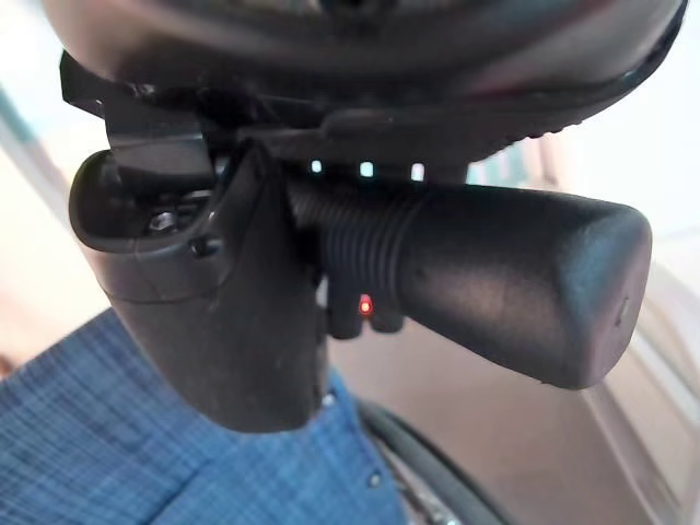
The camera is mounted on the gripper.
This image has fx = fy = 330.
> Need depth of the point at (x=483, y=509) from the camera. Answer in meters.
0.272 m
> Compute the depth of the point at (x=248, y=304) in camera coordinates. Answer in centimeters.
6.6 cm
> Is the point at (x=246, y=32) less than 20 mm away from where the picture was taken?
Nope
